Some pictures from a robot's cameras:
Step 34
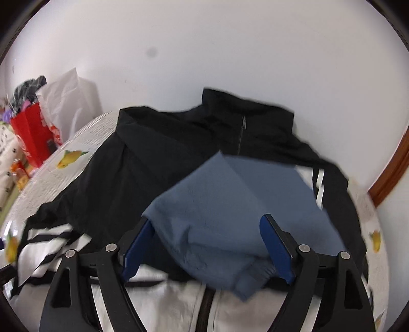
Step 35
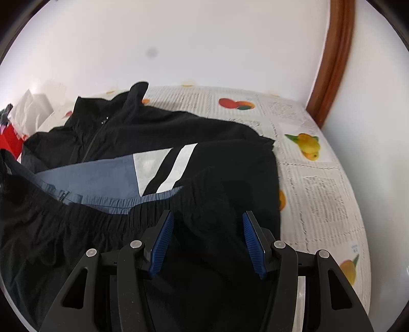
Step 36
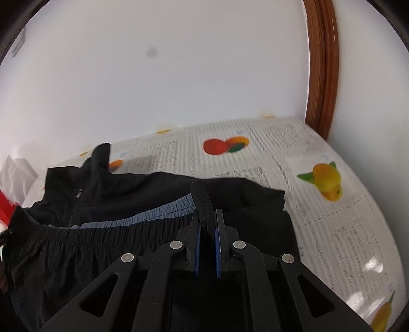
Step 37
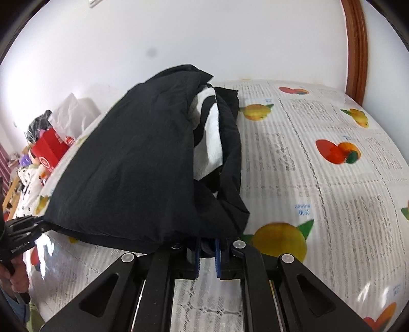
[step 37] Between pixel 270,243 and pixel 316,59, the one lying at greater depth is pixel 316,59.
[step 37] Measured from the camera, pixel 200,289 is 9.3cm away.
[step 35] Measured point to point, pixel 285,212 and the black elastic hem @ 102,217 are 20.8cm apart.
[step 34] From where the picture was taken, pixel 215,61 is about 25.3cm away.
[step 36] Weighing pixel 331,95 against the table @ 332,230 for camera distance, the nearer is the table @ 332,230.
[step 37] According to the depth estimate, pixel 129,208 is 8.7cm from the camera.
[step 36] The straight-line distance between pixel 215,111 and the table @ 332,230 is 29.0cm.
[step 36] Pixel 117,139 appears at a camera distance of 31.0cm.
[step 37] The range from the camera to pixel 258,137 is 20.0cm.
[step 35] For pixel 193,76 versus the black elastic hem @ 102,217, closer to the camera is the black elastic hem @ 102,217.
